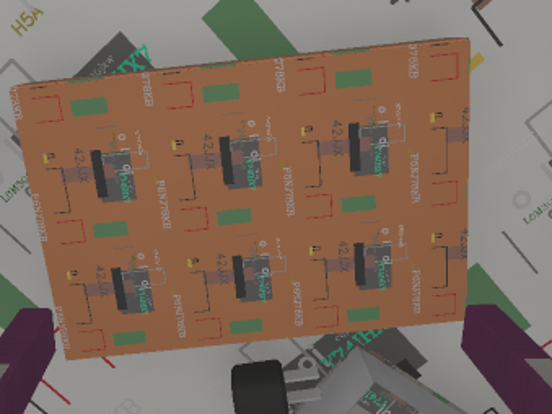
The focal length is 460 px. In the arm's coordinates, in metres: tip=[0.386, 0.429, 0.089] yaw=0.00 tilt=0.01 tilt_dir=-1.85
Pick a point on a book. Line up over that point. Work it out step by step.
Book: at (253, 196)
Going straight down, the gripper lands at: (242, 198)
Error right in the picture ≈ 0.004 m
Error up in the picture ≈ 0.001 m
Picture right, in the arm's axes = (cos(yaw), sin(yaw)) = (cos(0.00), sin(0.00)) = (1.000, 0.000)
Picture up, in the arm's axes = (-sin(yaw), cos(yaw)) = (0.000, 1.000)
Move = error right * picture right + error up * picture up = 0.004 * (1.000, 0.000) + 0.001 * (0.000, 1.000) = (0.004, 0.001) m
New position = tip + move = (0.386, 0.429) + (0.004, 0.001) = (0.390, 0.430) m
Length of the move = sqrt(0.004^2 + 0.001^2) = 0.004 m
Lined up before moving (within 0.02 m)? 0.004 < 0.02, so yes
